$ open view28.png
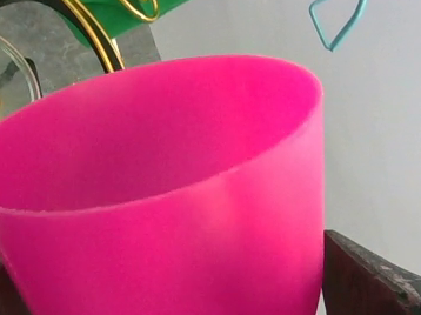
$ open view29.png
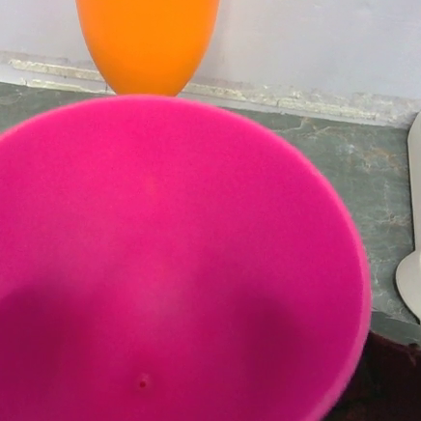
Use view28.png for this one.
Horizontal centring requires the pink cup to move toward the right.
